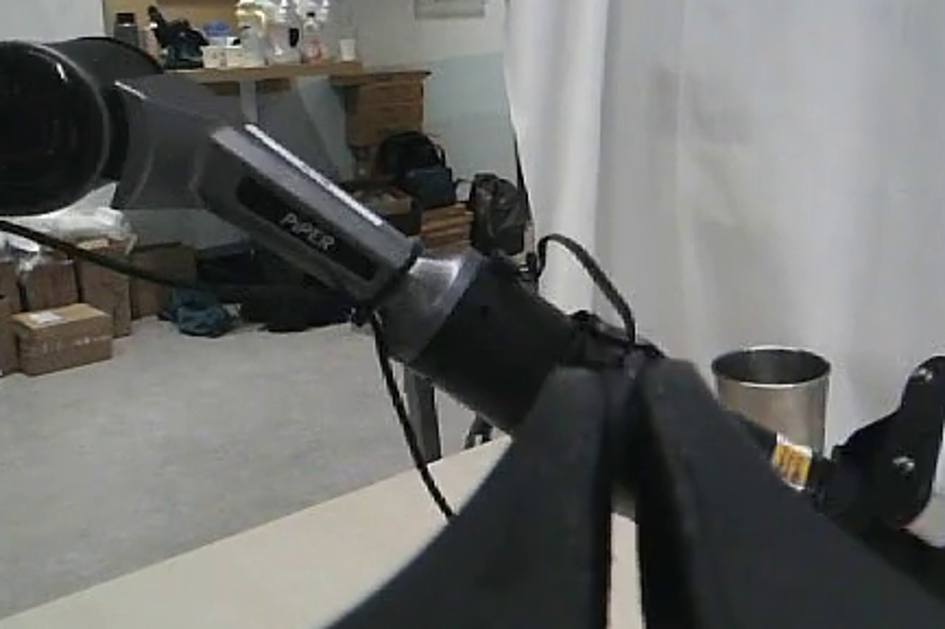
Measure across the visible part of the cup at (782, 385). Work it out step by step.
True span ≈ 8.8 cm
Opposite edges: (721, 355), (826, 408)
Span in the image = √((826 - 721)² + (408 - 355)²) = 118 px
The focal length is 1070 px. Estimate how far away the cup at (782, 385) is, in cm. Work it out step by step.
Depth = focal length × true span / span in the image = 1070 × 8.8 / 118 = 79.8 cm
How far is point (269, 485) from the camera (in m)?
2.838
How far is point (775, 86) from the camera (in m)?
0.887
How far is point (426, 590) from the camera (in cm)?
7.1
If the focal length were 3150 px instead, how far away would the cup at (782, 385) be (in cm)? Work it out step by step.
Depth = focal length × true span / span in the image = 3150 × 8.8 / 118 = 234.9 cm
